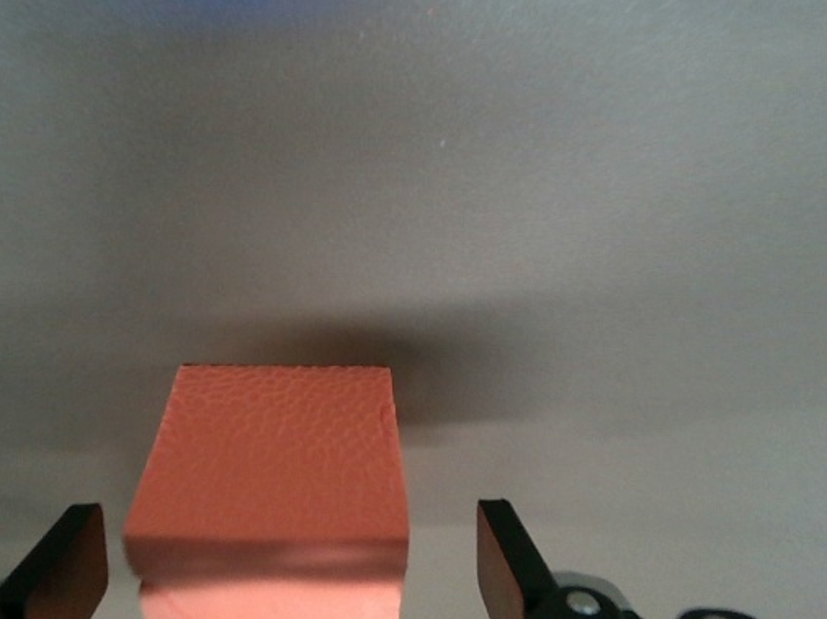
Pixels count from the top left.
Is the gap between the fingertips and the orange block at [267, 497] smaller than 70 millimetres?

yes

